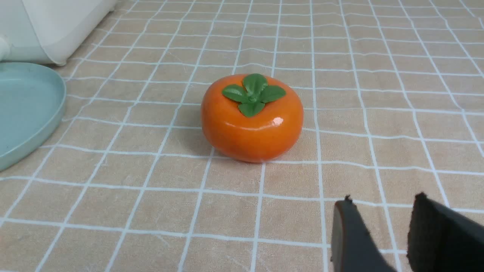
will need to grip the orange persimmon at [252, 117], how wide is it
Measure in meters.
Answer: That'd be about 0.084 m.
